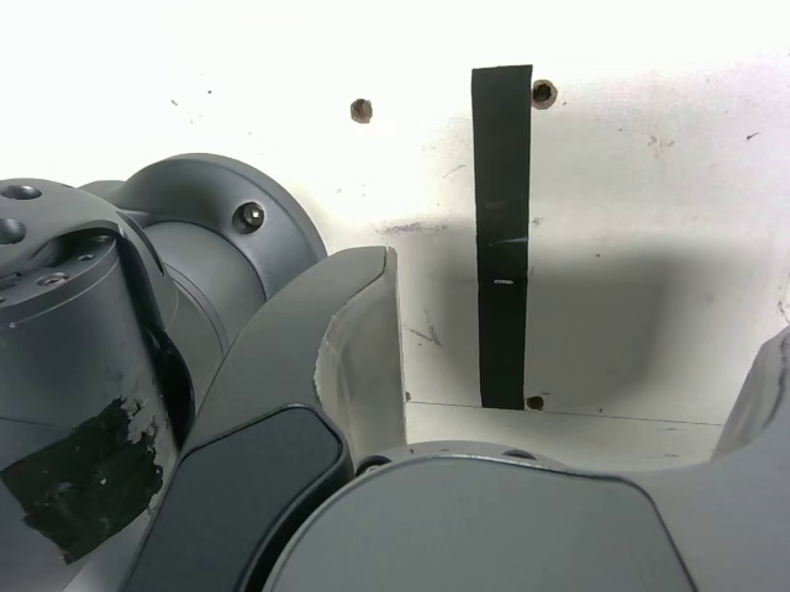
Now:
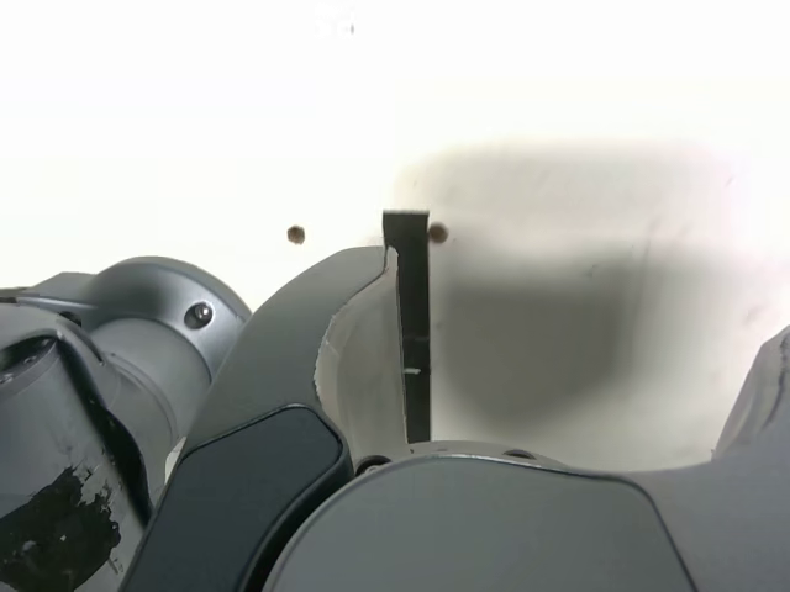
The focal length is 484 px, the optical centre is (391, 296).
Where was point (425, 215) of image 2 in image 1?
[527, 70]
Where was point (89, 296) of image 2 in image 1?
[129, 199]
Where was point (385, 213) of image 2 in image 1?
[475, 73]
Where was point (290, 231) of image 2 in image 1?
[354, 106]
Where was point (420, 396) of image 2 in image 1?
[511, 309]
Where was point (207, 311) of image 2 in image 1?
[258, 213]
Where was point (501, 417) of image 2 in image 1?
[613, 338]
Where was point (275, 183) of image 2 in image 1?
[335, 42]
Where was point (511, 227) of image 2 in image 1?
[644, 78]
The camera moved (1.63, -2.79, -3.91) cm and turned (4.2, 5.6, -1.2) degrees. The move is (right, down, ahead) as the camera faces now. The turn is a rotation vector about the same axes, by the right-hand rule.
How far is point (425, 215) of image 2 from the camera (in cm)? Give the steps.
In image 1: (527, 70)
Lens distortion: small
With the camera's turn undone = (527, 70) rotated by (-4.2, -5.6, 1.2) degrees = (478, 119)
Disparity in y = 119 − 215 = -96 px
Pixels from centre = 119 − 296 = -177 px
Depth = (focal length × move down − pixels from centre × move ahead) / disparity = (484 × (-2.79) − (-177) × (-3.91)) / (-96) = (-1350.36 − 692.07) / (-96) = -2042.43 / (-96) = 21.3 cm
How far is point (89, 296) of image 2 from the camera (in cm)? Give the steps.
In image 1: (129, 199)
Lens distortion: small
With the camera's turn undone = (129, 199) rotated by (-4.2, -5.6, 1.2) degrees = (70, 225)
Disparity in y = 225 − 296 = -71 px
Pixels from centre = 225 − 296 = -71 px
Depth = (focal length × move down − pixels from centre × move ahead) / disparity = (484 × (-2.79) − (-71) × (-3.91)) / (-71) = (-1350.36 − 277.61) / (-71) = -1627.97 / (-71) = 22.9 cm
